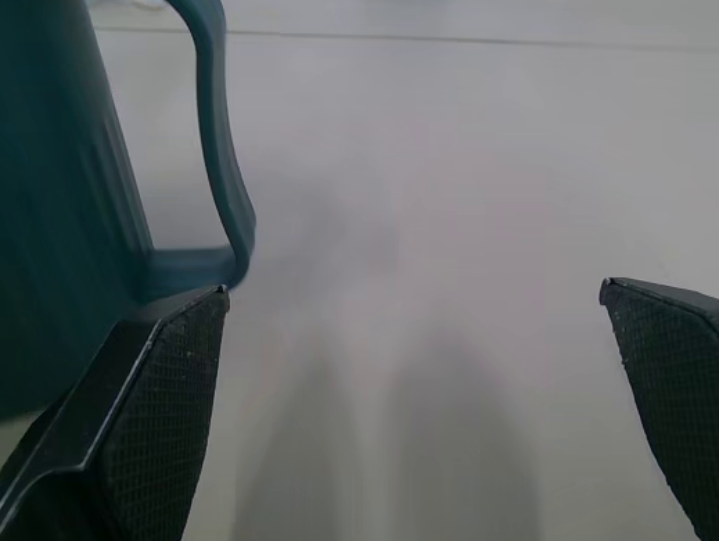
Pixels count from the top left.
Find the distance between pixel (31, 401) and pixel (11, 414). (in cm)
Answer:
0.5 cm
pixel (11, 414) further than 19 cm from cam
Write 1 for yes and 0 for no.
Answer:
0
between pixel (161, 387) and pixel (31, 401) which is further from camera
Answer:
Pixel (31, 401)
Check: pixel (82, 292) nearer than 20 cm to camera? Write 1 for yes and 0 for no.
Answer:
1
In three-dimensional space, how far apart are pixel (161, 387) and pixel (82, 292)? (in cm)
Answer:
6.7 cm
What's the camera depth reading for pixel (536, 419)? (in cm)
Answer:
12.7 cm
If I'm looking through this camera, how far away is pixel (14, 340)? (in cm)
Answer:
11.7 cm
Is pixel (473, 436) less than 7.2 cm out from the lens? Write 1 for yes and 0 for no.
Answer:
0
